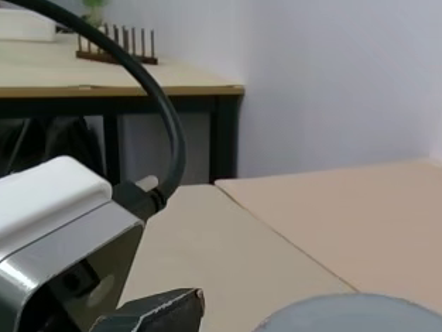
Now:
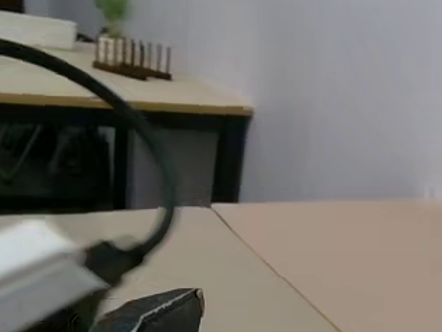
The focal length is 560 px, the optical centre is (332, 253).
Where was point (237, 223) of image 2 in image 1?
[243, 197]
